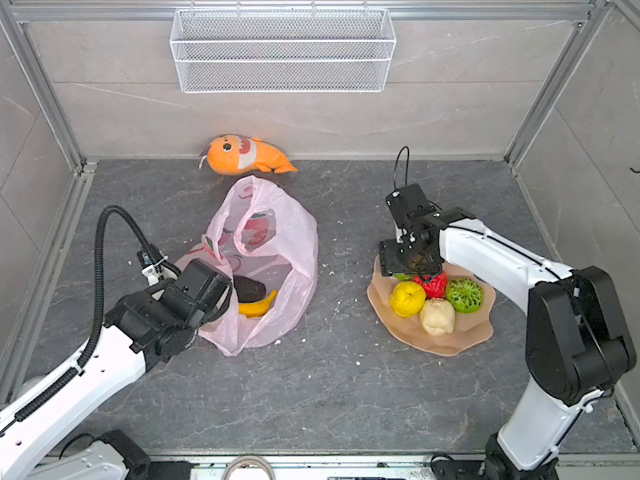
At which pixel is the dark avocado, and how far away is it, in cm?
(247, 289), 93.3 cm
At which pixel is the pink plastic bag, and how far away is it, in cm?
(268, 242), 84.0 cm
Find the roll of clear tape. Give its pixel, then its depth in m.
(246, 458), 0.761 m
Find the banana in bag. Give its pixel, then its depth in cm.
(251, 308), 93.5 cm
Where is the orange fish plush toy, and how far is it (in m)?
(228, 155), 1.121 m
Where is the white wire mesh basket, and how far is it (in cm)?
(349, 57), 89.9 cm
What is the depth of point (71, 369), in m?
0.48
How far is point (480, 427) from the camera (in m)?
0.82
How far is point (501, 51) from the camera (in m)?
1.03
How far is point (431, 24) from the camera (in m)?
0.98
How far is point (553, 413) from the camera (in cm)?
54.1
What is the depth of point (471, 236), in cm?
63.2
